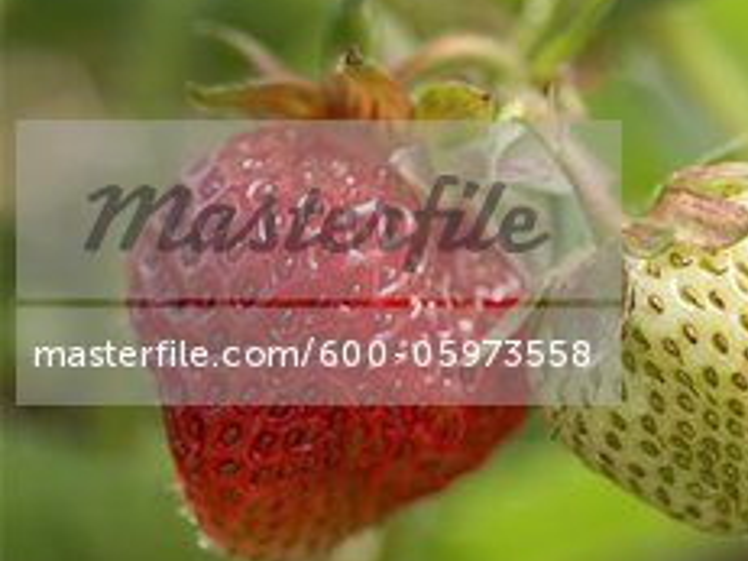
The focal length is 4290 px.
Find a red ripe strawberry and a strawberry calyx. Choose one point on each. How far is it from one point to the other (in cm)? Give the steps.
Red ripe strawberry: pixel (309, 303), depth ~ 34.7 cm
Strawberry calyx: pixel (302, 92), depth ~ 35.8 cm
Gap in the image plane ~ 1.7 cm
Depth gap = 35.8 - 34.7 = 1.1 cm
Straight-line distance = sqrt(gap in the image plane**2 + depth gap**2) = sqrt(1.7**2 + 1.1**2) = 2.0 cm
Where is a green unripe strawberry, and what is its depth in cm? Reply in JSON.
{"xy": [726, 361], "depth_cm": 33.7}
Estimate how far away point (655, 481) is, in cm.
33.8
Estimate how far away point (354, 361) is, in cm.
34.6
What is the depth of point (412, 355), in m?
0.347
